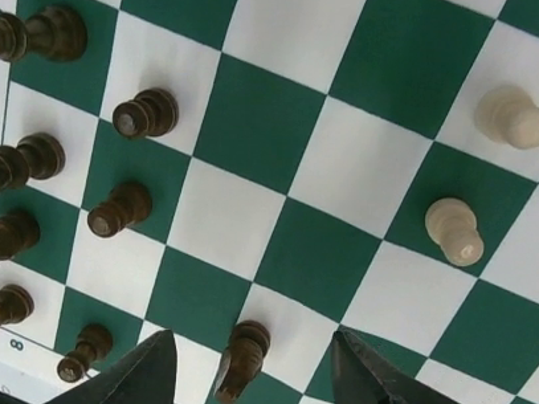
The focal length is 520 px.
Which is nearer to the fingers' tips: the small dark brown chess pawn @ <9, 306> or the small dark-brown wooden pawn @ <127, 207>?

the small dark-brown wooden pawn

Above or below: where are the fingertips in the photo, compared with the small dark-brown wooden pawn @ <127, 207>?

below

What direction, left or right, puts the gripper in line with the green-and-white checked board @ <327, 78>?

right

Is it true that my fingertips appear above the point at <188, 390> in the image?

yes

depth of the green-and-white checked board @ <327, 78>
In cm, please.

around 16.6 centimeters

